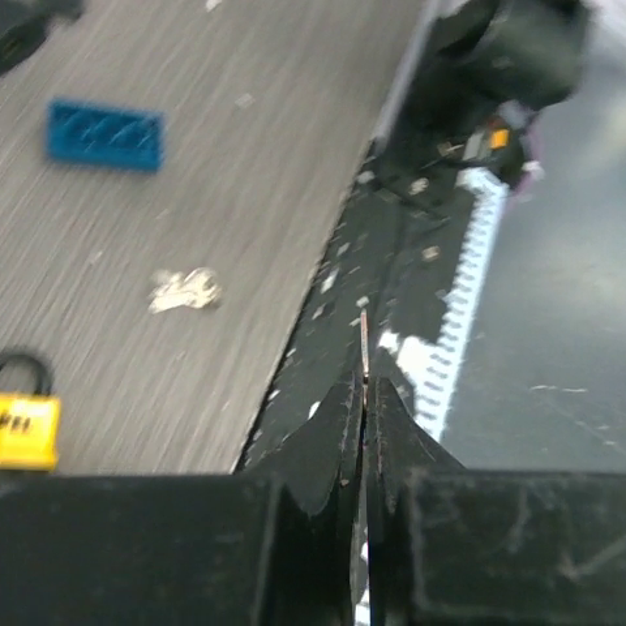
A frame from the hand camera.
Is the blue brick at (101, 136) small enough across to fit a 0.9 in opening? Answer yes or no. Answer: no
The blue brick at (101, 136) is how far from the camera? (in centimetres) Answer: About 34.4 cm from the camera.
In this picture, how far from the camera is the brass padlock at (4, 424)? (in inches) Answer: Estimated at 10.9 in.
